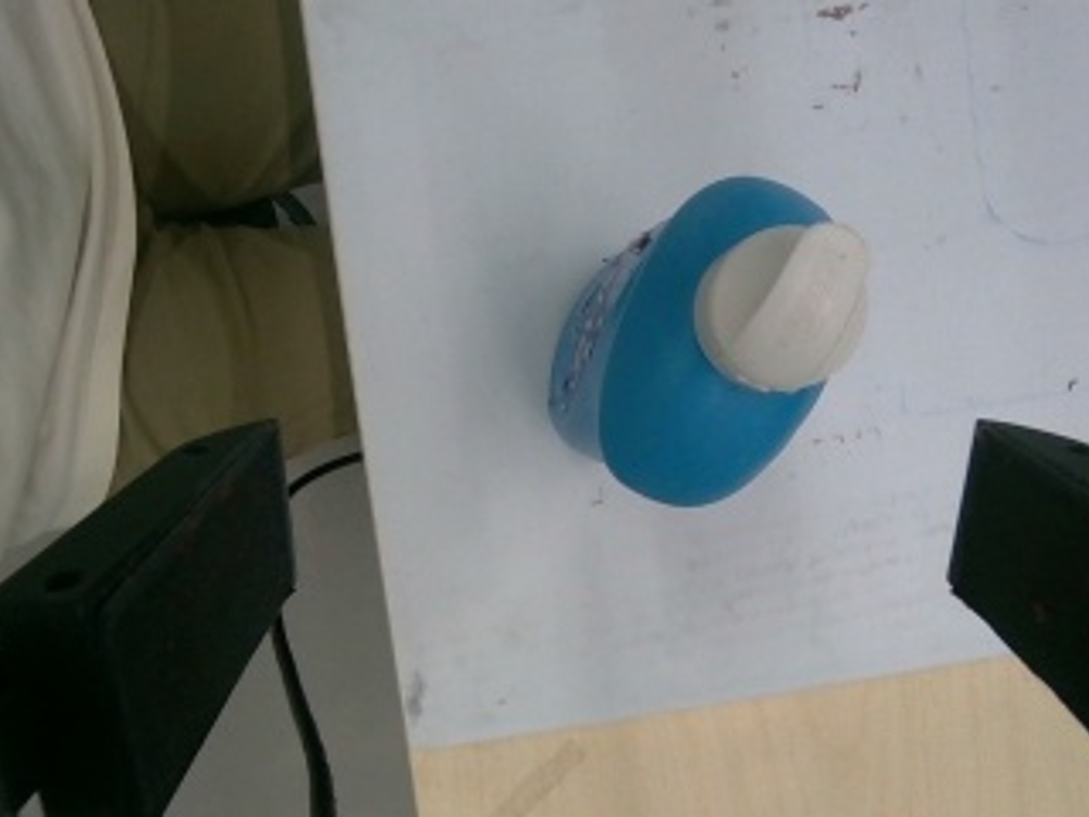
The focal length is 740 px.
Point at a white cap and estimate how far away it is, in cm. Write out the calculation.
Position in the image: (784, 287)
Edges: (699, 308), (866, 308)
Apparent size = 866 - 699 = 167 px
Physical size ≈ 3.2 cm
Distance = focal length · physical size / apparent size = 740 · 3.2 / 167 = 14.2 cm
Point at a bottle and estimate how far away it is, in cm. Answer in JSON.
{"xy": [719, 314], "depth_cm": 14.6}
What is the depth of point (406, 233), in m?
0.326
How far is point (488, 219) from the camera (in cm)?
32.9
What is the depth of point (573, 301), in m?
0.334
